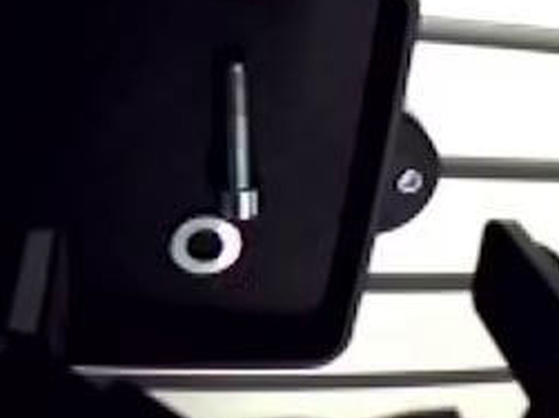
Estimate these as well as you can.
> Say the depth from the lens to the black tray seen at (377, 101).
0.270 metres
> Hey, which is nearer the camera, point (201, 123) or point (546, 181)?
Point (201, 123)
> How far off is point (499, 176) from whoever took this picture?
0.309 metres
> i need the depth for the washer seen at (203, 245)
0.294 metres
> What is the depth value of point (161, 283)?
0.299 metres
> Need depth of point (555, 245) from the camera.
0.329 metres
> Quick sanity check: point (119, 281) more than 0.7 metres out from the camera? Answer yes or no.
No
